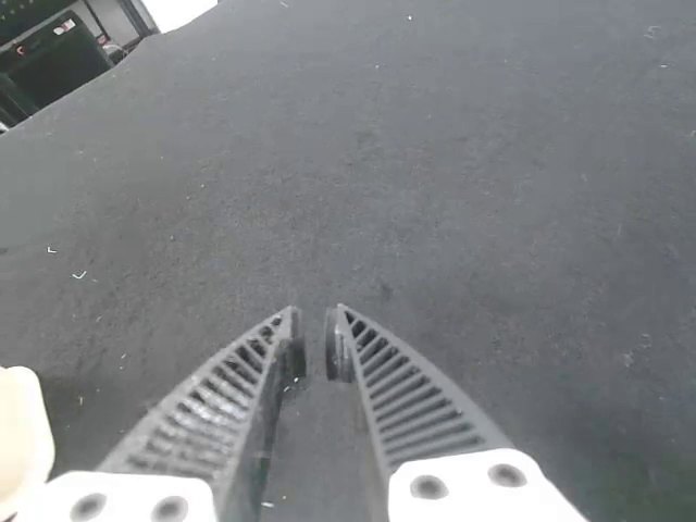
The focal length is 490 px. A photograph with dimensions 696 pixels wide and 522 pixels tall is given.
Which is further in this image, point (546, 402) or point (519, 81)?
point (519, 81)

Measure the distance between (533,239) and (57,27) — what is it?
302.2cm

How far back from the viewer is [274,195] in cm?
25.7

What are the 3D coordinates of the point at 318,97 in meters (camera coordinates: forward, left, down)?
(0.288, 0.014, -0.092)

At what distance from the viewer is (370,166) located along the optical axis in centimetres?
24.9

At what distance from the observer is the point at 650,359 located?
0.169 m

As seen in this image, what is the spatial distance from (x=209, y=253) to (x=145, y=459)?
0.171m

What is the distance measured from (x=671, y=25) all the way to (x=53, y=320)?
13.53 inches

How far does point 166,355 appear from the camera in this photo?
0.224 metres

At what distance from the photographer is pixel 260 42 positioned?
0.334 m

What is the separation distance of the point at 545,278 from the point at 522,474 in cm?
12.8

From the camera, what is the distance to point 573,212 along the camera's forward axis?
205 mm

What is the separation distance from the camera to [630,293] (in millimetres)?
182

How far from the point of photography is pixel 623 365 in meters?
0.170

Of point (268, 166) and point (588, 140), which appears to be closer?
point (588, 140)

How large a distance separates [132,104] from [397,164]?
20.3 cm

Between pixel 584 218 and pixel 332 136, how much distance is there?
0.435ft

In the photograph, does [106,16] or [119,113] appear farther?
[106,16]

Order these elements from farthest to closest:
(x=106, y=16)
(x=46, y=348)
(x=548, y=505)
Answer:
(x=106, y=16), (x=46, y=348), (x=548, y=505)

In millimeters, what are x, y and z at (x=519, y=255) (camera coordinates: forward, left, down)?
(201, -72, 0)

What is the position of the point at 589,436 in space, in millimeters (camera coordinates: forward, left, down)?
(162, -81, 59)

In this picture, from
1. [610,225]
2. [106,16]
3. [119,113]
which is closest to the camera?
[610,225]

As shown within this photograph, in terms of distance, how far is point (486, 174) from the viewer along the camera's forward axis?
0.743 ft
